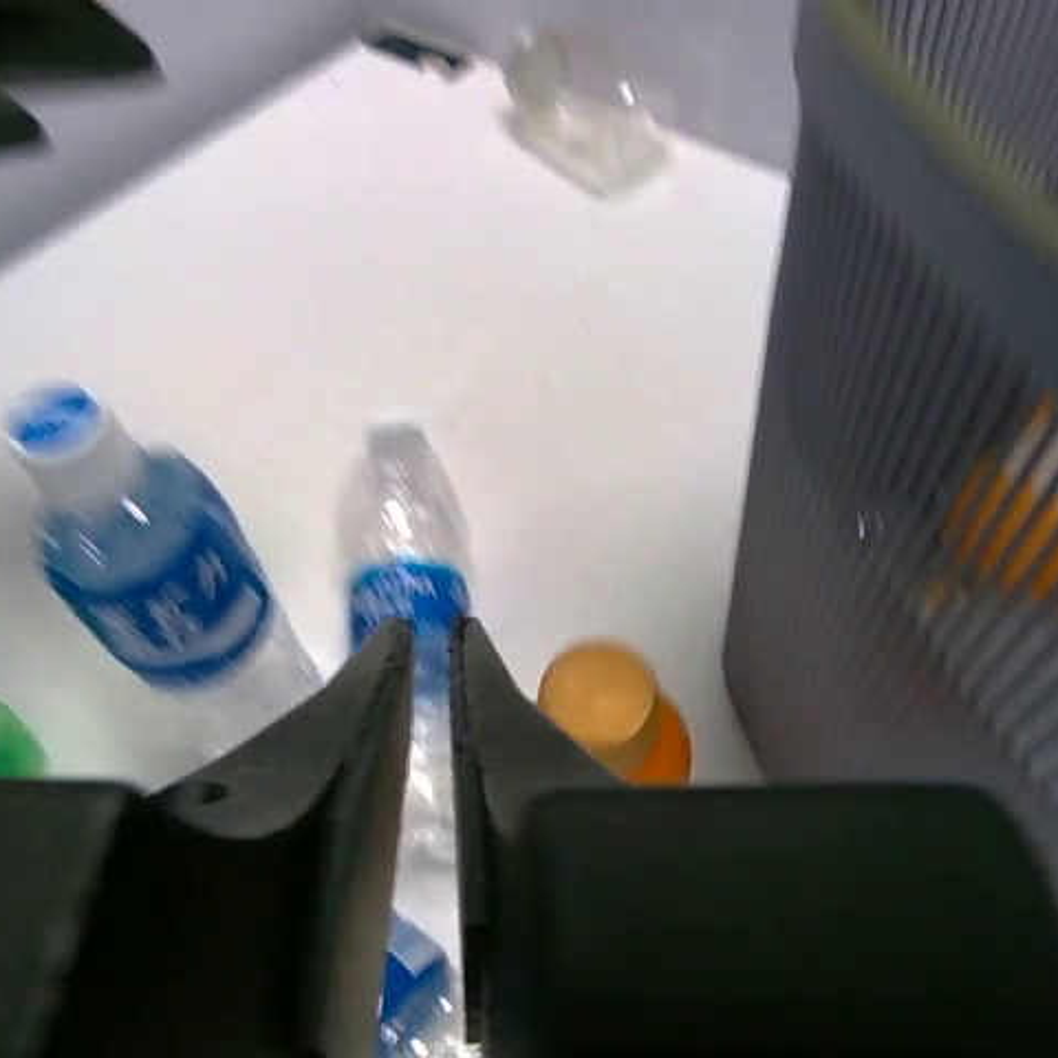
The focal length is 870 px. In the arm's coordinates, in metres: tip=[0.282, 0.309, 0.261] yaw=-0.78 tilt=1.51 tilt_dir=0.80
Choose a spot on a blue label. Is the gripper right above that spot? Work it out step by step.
Blue label: pixel (181, 627)
Spot straight below the gripper: (518, 940)
Gap right in the image ~ -0.104 m
Gap up in the image ~ 0.074 m
Image right, in the arm's axes = (cos(yaw), sin(yaw)) = (cos(-0.78), sin(-0.78)) = (0.711, -0.703)
Image up, in the arm's axes = (-sin(yaw), cos(yaw)) = (0.703, 0.711)
Move = gap right * image right + gap up * image up = -0.104 * (0.711, -0.703) + 0.074 * (0.703, 0.711) = (-0.022, 0.126) m
New position = tip + move = (0.282, 0.309) + (-0.022, 0.126) = (0.260, 0.435) m
Distance to move = sqrt((-0.022)**2 + 0.126**2) = 0.128 m
Lined up (within 0.02 m)? 0.128 >= 0.02, so no
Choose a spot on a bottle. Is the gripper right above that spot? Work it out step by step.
Bottle: pixel (146, 552)
Spot straight below the gripper: (518, 940)
Gap right in the image ~ -0.104 m
Gap up in the image ~ 0.081 m
Image right, in the arm's axes = (cos(yaw), sin(yaw)) = (cos(-0.78), sin(-0.78)) = (0.711, -0.703)
Image up, in the arm's axes = (-sin(yaw), cos(yaw)) = (0.703, 0.711)
Move = gap right * image right + gap up * image up = -0.104 * (0.711, -0.703) + 0.081 * (0.703, 0.711) = (-0.017, 0.131) m
New position = tip + move = (0.282, 0.309) + (-0.017, 0.131) = (0.265, 0.440) m
Distance to move = sqrt((-0.017)**2 + 0.131**2) = 0.132 m
Lined up (within 0.02 m)? 0.132 >= 0.02, so no
